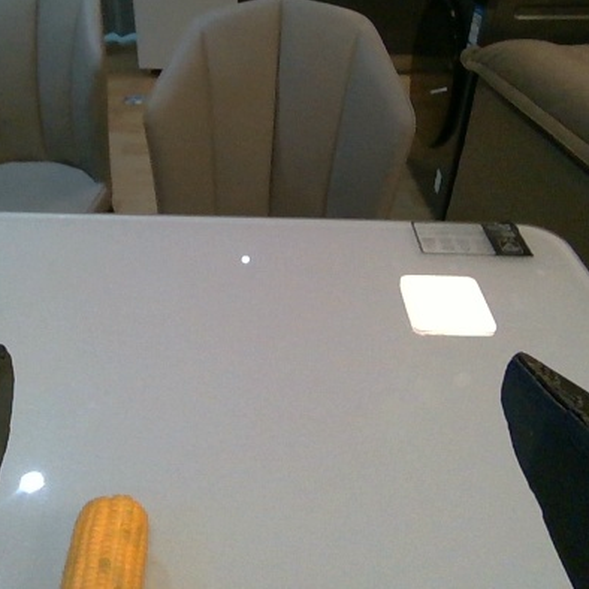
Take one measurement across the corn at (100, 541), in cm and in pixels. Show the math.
Real size ≈ 5.0 cm
Edges: (71, 541), (148, 541)
Size in the image = 148 - 71 = 77 px
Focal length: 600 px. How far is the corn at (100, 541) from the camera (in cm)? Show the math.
Distance = focal length × real size / size in the image = 600 × 5.0 / 77 = 39.0 cm
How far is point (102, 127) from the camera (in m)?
1.397
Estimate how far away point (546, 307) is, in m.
0.670
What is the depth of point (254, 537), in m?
0.438
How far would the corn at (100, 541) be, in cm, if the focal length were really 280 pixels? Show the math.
Distance = focal length × real size / size in the image = 280 × 5.0 / 77 = 18.2 cm
